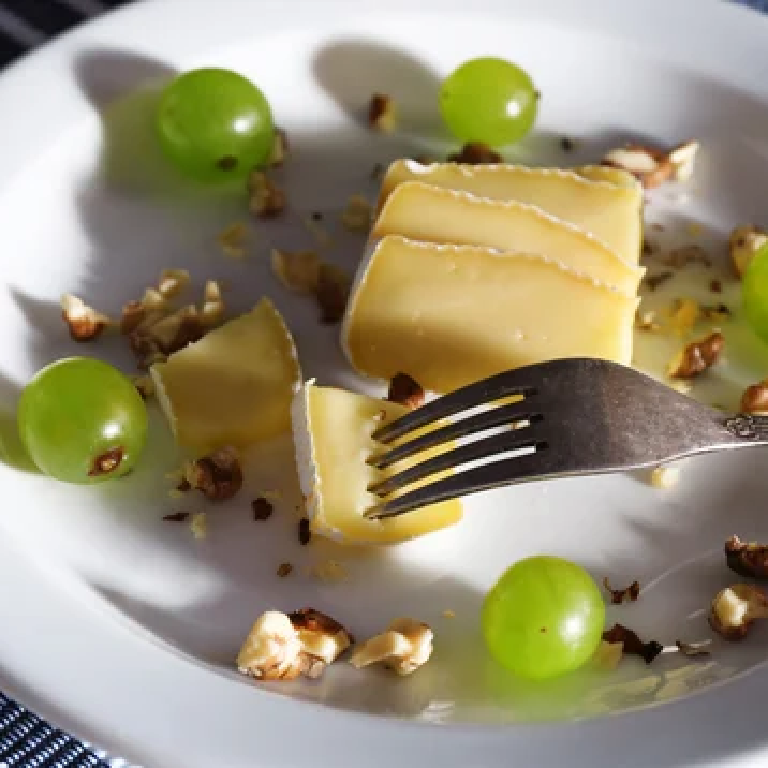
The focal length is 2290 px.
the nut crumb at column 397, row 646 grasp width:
8 mm
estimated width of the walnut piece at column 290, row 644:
10 mm
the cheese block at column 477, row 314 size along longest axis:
50 mm
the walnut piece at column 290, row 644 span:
18 mm
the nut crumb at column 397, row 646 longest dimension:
14 mm
